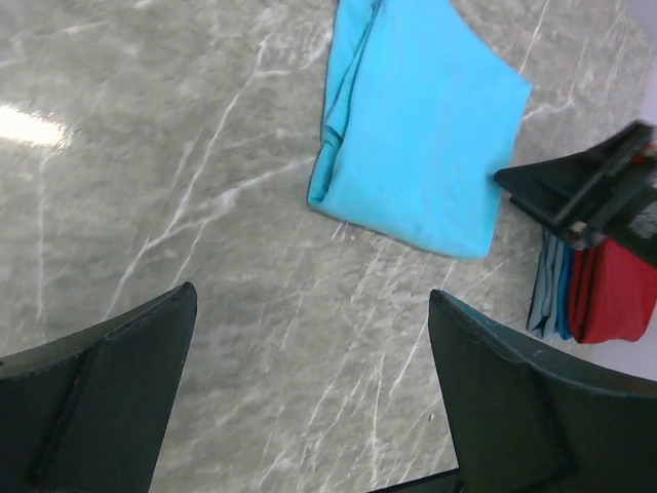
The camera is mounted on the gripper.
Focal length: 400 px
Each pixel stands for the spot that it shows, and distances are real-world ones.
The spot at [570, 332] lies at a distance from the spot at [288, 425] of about 39 centimetres.
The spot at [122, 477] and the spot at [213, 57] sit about 26 centimetres from each other.
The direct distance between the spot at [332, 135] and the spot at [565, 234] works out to 26 centimetres.
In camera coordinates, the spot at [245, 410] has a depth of 32 centimetres.
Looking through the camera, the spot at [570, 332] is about 51 centimetres away.
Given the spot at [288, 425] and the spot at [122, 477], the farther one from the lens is the spot at [288, 425].
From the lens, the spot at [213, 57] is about 27 centimetres away.
